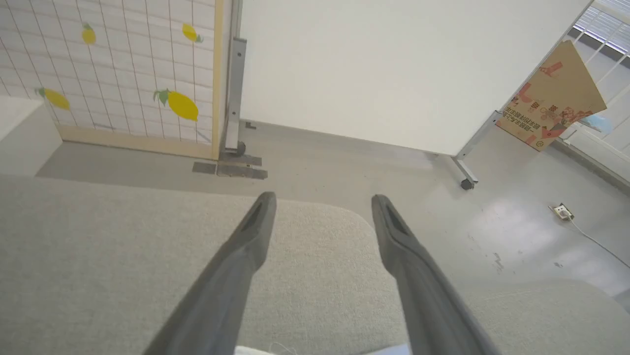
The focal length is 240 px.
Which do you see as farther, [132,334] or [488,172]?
[488,172]

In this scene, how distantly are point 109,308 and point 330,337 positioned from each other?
222 millimetres

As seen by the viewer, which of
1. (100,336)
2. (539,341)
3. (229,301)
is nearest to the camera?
(229,301)

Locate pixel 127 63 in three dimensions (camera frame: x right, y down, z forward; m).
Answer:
(-0.488, -0.295, 0.608)

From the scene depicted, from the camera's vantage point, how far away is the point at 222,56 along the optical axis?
63.8cm

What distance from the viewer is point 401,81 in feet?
3.051

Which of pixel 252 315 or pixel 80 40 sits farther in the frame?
pixel 80 40

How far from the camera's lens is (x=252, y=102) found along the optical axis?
3.015 feet

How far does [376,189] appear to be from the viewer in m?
1.016

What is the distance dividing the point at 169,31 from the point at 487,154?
174.2 cm

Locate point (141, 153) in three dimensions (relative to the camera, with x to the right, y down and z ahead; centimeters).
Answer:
(-58.3, -8.1, 79.9)

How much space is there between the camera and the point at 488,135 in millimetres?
1729

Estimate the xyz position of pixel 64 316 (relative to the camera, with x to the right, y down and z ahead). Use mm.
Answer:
(-224, 123, 203)

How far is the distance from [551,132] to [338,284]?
2.178m

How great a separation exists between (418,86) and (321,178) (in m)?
0.528

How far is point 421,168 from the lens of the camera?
3.985 ft

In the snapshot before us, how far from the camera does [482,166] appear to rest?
1.395 meters

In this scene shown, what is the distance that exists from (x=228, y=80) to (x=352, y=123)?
0.516m

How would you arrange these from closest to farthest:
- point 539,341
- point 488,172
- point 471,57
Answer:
point 539,341 → point 471,57 → point 488,172

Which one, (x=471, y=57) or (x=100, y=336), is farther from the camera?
(x=471, y=57)

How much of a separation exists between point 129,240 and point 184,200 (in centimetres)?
8.4

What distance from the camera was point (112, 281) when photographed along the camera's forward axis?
23.6 centimetres

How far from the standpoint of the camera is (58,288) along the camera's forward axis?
215 mm
